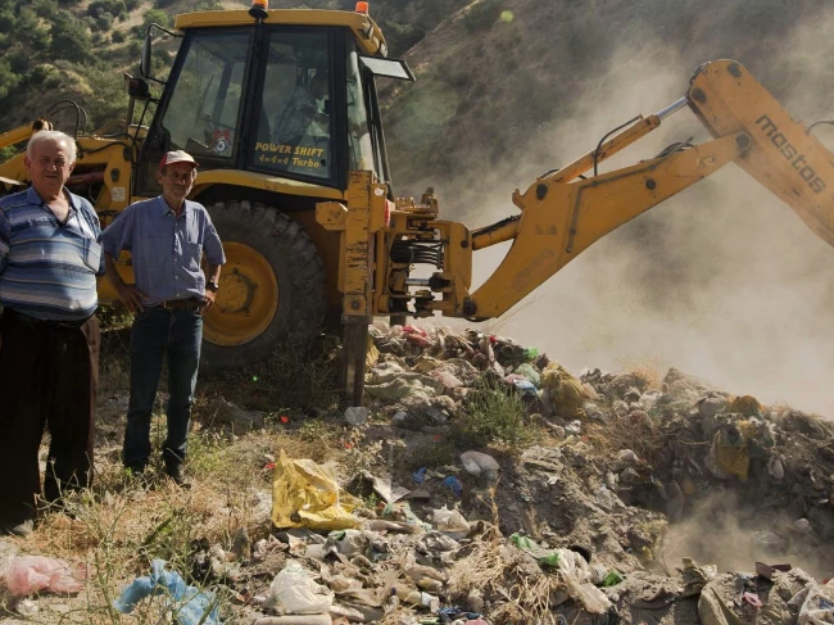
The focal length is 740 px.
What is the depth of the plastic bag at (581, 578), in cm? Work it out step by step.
Opposite edges: (561, 548), (600, 614)
True span ≈ 32.1 cm
Span in pixels = √((600 − 561)² + (614 − 548)²) = 77 px
Distance = focal length × true span ÷ span in pixels = 740 × 32.1 ÷ 77 = 308.5 cm
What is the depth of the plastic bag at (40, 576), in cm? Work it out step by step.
Opposite edges: (2, 576), (87, 576)
True span ≈ 31.0 cm
Span in pixels = 87 − 2 = 85 px
Distance = focal length × true span ÷ span in pixels = 740 × 31.0 ÷ 85 = 269.9 cm
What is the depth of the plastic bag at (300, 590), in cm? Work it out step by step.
Opposite edges: (267, 595), (333, 595)
True span ≈ 23.7 cm
Span in pixels = 333 − 267 = 66 px
Distance = focal length × true span ÷ span in pixels = 740 × 23.7 ÷ 66 = 265.7 cm
